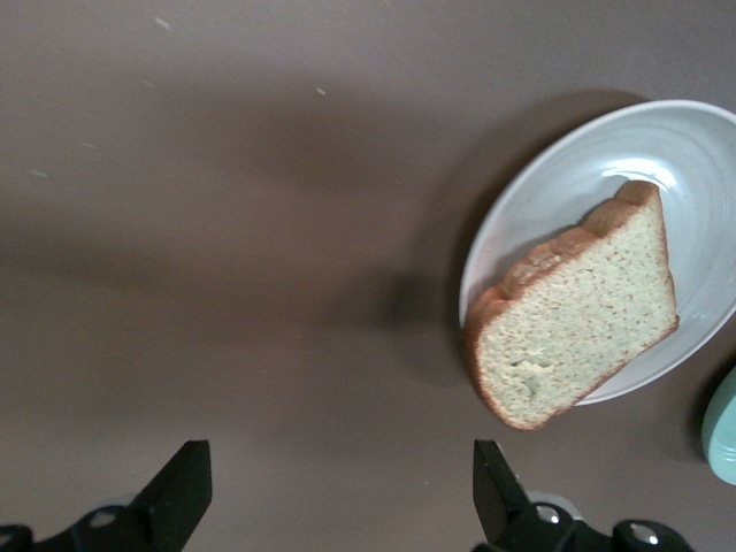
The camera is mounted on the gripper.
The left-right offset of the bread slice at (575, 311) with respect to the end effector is 13 centimetres right.
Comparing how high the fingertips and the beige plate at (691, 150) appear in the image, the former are lower.
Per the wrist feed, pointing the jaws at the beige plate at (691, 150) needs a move up.
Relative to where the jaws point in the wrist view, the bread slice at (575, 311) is 4 centimetres up.
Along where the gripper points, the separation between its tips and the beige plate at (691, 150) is 10 centimetres.
